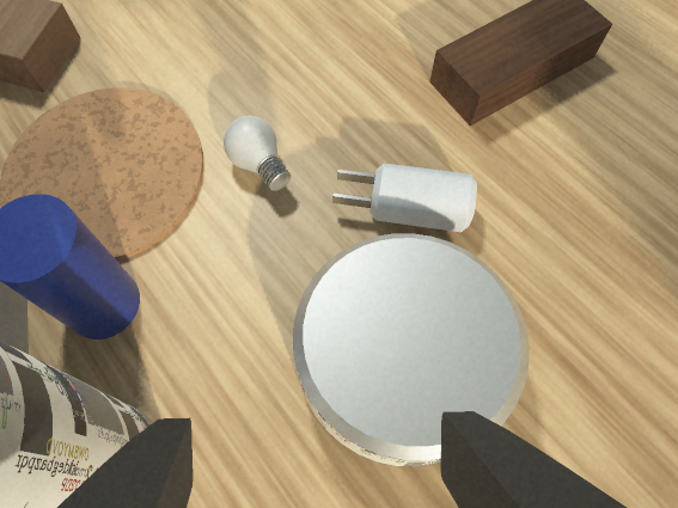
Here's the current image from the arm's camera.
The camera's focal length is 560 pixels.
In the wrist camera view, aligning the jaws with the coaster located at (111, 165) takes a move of 9.1 cm left and 7.8 cm up.
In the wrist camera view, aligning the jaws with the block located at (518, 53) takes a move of 10.5 cm right and 13.0 cm up.
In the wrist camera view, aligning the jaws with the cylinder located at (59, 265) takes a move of 8.2 cm left and 4.0 cm up.
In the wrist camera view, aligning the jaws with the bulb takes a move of 1.9 cm left and 8.4 cm up.
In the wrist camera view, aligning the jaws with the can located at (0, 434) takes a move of 6.4 cm left and 1.7 cm up.
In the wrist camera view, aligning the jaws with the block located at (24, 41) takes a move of 13.9 cm left and 14.2 cm up.
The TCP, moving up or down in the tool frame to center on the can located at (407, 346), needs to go 1.0 cm up.
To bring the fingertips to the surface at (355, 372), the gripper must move 1.8 cm right, 0.1 cm up and 5.5 cm forward.
